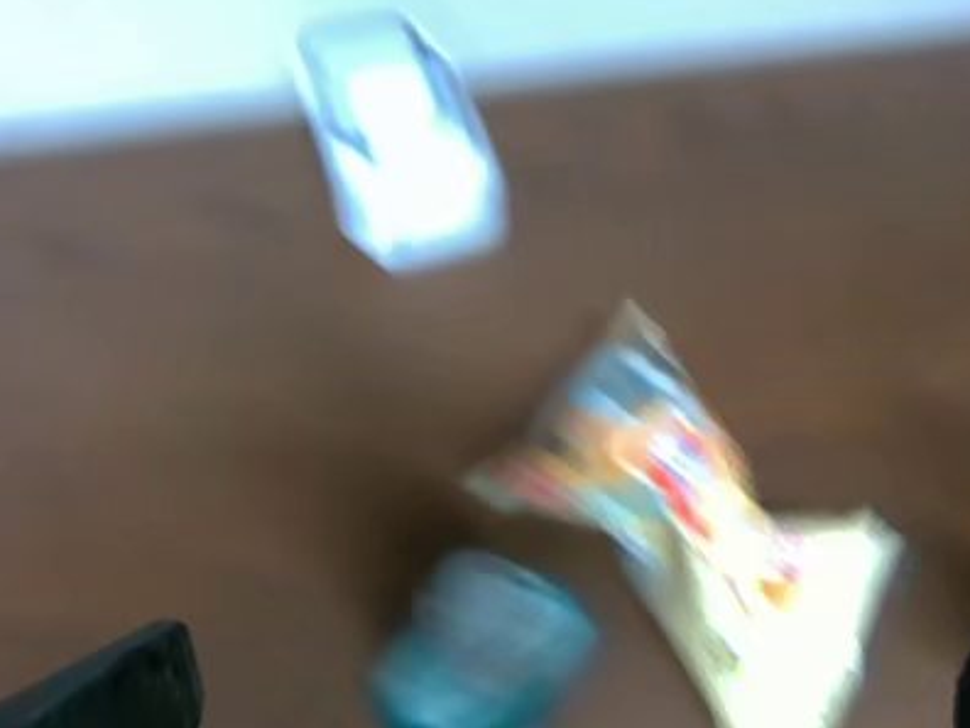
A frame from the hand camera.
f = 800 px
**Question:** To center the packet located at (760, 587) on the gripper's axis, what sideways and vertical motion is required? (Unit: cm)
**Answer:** right by 8.4 cm and down by 16.4 cm

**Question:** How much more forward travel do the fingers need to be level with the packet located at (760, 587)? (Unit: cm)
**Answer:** about 21.0 cm

